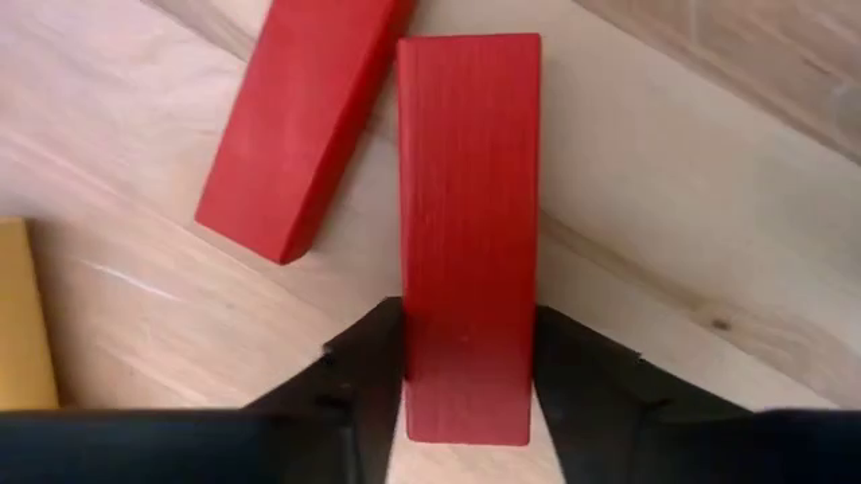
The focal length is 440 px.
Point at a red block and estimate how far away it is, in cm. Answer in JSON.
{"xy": [467, 75], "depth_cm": 8.7}
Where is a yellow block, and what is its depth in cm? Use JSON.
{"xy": [28, 389], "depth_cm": 11.9}
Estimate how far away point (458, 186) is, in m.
0.091
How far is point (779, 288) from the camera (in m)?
0.099
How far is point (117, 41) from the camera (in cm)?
10.6
